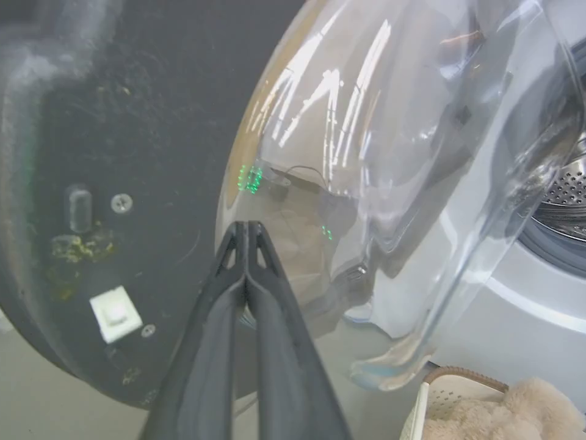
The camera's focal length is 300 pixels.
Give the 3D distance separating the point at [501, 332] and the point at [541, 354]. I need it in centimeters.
6.6
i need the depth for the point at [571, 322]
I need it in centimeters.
47.9
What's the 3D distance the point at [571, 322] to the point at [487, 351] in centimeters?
13.4
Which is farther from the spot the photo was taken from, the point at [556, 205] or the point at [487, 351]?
point at [487, 351]
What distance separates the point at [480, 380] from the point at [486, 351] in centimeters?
9.7
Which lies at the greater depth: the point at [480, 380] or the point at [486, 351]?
point at [486, 351]
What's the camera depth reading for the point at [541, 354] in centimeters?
51.6
